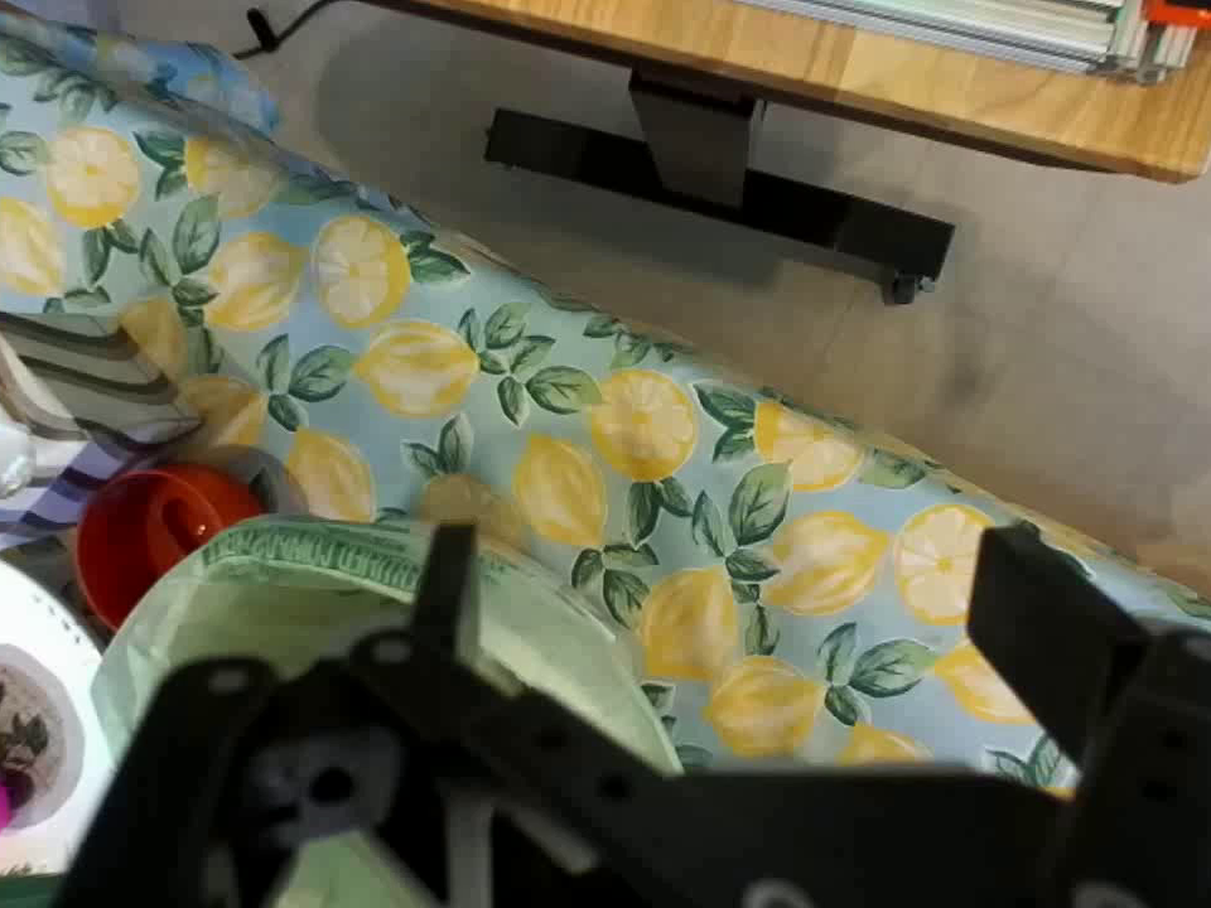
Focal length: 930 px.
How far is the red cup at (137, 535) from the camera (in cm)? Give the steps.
True span ≈ 12.8 cm
Edges: (78, 583), (221, 469)
Apparent span = √((221 - 78)² + (583 - 469)²) = 183 px
Depth = focal length × true span / apparent span = 930 × 12.8 / 183 = 65.0 cm
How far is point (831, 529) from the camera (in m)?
0.628
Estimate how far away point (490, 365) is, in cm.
65.9
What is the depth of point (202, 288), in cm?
69.6
